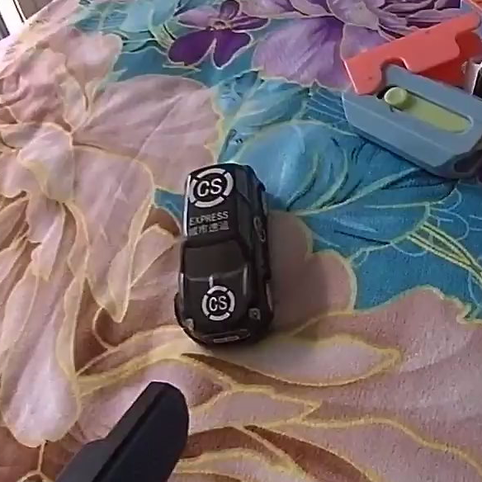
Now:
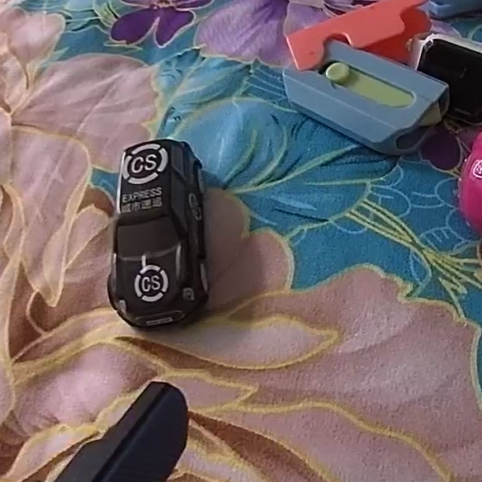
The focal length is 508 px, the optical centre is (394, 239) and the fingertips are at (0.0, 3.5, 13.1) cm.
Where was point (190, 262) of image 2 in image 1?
[256, 283]
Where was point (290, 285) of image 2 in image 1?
[353, 306]
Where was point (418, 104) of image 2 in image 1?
[475, 129]
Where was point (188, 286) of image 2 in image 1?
[255, 306]
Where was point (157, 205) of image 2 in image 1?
[224, 228]
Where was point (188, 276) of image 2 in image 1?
[254, 296]
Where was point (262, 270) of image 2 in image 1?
[325, 290]
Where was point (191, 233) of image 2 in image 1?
[257, 254]
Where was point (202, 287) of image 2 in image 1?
[268, 307]
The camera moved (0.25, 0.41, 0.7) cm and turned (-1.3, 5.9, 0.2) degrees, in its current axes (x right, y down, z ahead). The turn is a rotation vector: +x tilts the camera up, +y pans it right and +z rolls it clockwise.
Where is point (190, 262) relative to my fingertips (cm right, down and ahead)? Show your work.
Same point in image 1: (256, 283)
Lens distortion: too large to triangulate
Depth by eye ≈ 15.3 cm
Right of the camera ≈ -6.5 cm
Down from the camera ≈ 0.8 cm
From the fingertips = (right, down, depth) - fingertips = (-6.5, 0.8, 15.3) - (0.0, 3.5, 13.1) = (-6.5, -2.7, 2.2) cm
Would the fingertips close on that exact spot? no
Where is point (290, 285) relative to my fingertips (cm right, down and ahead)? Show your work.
Same point in image 1: (353, 306)
Lens distortion: too large to triangulate
Depth by eye ≈ 16.6 cm
Right of the camera = (x - centre x) × depth / focal length = (290 - 394) × 16.6 / 508 = -3.4 cm
Down from the camera = (y - centre y) × depth / focal length = (285 - 239) × 16.6 / 508 = 1.5 cm
From the fingertips = (right, down, depth) - fingertips = (-3.4, 1.5, 16.6) - (0.0, 3.5, 13.1) = (-3.4, -2.0, 3.5) cm
Would the fingertips close on that exact spot? no
